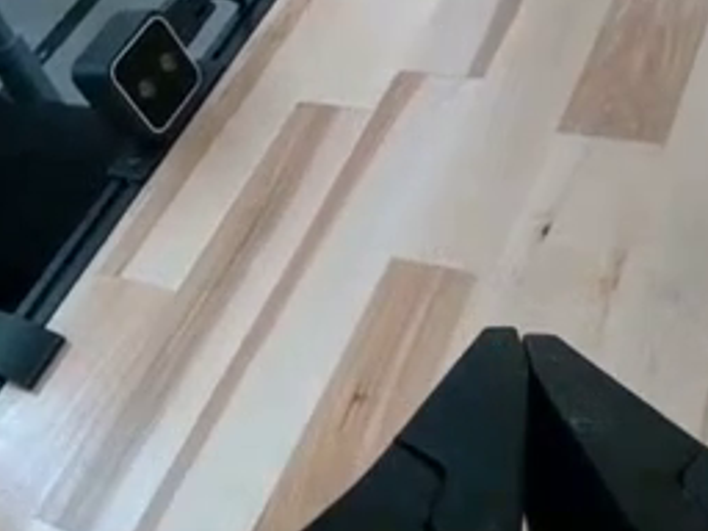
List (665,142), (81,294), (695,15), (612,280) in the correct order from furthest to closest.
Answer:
(81,294) → (695,15) → (665,142) → (612,280)

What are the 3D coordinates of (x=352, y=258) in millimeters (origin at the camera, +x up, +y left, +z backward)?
(3, -1, -365)

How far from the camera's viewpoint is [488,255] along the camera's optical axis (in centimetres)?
34.1

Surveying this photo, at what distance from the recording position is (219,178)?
0.420 metres

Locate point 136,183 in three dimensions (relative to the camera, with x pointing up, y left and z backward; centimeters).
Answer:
(3.9, 10.1, -43.7)

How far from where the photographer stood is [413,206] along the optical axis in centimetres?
36.9

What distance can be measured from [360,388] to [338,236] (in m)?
0.074

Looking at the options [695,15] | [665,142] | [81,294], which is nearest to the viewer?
[665,142]

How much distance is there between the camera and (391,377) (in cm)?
32.6

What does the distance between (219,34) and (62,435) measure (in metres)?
0.215

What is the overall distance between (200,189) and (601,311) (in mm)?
197

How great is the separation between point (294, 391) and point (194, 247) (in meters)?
0.095

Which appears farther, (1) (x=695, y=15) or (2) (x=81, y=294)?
(2) (x=81, y=294)

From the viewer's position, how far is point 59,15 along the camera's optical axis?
238.3 centimetres

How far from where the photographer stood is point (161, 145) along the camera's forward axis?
44.1 cm

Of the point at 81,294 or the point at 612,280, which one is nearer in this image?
the point at 612,280

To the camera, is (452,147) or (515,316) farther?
(452,147)

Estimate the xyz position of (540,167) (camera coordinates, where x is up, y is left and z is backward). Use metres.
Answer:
(0.040, -0.076, -0.357)

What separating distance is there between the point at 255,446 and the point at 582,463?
26.6cm

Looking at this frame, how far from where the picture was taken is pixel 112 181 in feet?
1.464

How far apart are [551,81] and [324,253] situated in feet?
0.406

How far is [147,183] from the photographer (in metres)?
0.434

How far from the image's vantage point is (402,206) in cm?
37.1
